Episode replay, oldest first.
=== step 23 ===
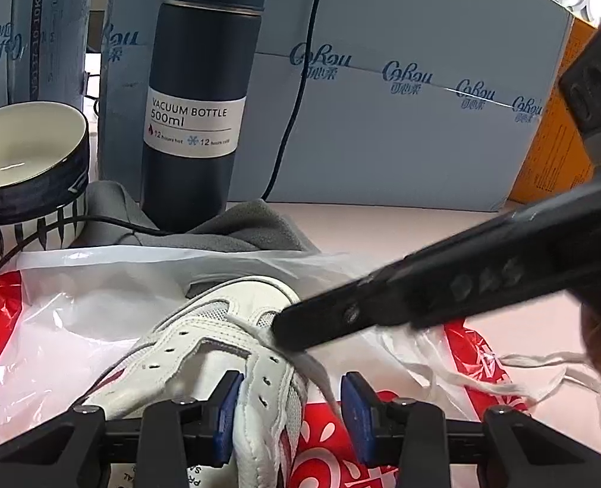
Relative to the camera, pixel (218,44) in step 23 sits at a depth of 24.4 cm.
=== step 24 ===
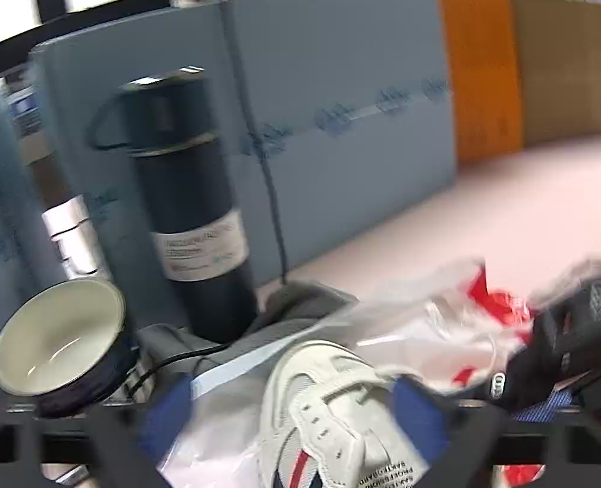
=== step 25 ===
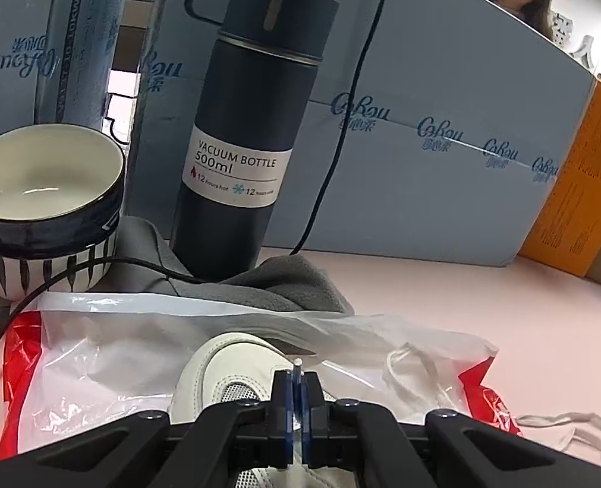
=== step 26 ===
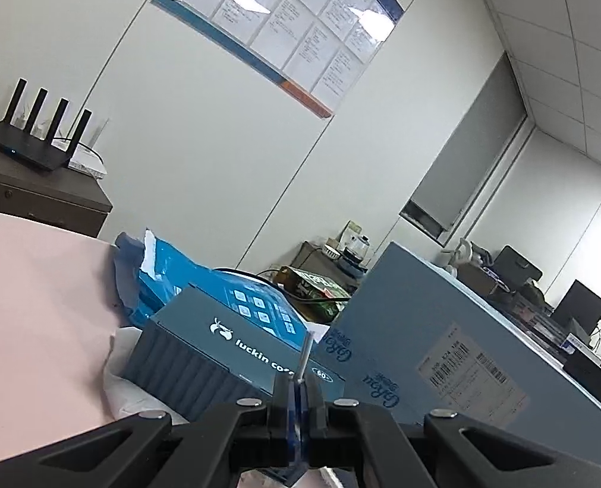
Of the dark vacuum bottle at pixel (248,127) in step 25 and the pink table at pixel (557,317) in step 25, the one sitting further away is the pink table.
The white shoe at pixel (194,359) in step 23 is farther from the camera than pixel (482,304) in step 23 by 5.8 cm.
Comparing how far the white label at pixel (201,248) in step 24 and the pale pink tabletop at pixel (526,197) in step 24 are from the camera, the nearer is the white label.
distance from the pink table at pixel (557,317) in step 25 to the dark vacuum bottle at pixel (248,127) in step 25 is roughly 43.6 cm
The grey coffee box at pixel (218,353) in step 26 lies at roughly 41.2 cm from the camera.
